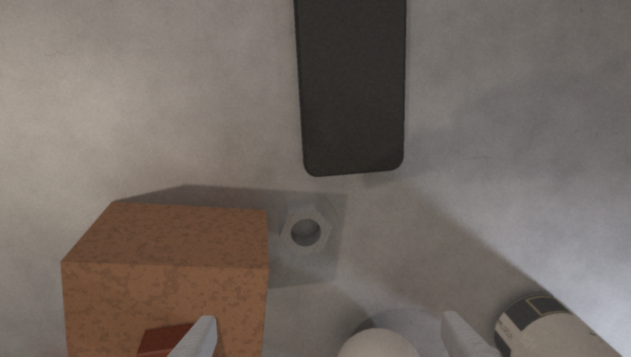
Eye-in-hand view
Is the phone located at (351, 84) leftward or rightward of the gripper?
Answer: right
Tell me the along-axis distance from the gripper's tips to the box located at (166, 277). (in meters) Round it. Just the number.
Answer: 0.05
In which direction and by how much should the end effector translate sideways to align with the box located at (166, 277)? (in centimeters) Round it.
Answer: left by 8
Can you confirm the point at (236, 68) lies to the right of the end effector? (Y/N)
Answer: N
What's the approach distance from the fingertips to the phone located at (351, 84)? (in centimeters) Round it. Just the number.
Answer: 13
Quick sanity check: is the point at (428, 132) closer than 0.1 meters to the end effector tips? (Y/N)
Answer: N
